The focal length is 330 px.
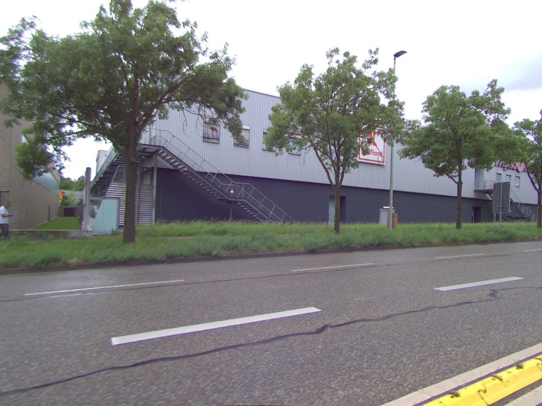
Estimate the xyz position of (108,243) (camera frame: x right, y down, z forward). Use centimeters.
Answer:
(-562, 136, 1139)

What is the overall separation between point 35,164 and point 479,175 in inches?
1975

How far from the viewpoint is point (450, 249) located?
13.8m

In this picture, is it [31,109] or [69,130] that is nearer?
[31,109]

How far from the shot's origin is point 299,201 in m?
30.7

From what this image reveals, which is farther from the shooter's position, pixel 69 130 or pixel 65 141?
pixel 65 141

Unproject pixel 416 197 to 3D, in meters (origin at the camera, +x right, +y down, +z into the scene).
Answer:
(16.89, -0.66, 39.25)

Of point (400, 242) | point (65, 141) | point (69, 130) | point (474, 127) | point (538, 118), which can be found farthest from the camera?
point (538, 118)

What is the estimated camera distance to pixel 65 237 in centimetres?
1234

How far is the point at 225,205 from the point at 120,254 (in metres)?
17.0

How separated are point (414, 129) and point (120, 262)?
14.2 meters

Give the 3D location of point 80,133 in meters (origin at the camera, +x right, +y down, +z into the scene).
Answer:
(-8.63, -3.01, 14.87)

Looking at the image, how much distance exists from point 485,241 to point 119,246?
1852 centimetres

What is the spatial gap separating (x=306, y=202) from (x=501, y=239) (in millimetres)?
15262

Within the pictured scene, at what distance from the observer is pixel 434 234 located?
17.9m

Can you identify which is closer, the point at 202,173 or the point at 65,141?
the point at 65,141

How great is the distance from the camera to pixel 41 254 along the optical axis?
8.99m

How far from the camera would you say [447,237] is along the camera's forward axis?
57.7 feet

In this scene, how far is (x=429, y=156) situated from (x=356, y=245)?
8418mm

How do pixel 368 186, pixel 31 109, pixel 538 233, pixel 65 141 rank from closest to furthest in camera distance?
1. pixel 31 109
2. pixel 65 141
3. pixel 538 233
4. pixel 368 186

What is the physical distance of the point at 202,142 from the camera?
84.2ft

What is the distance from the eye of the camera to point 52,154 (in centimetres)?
1339

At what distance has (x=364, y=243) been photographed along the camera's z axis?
14.9 m
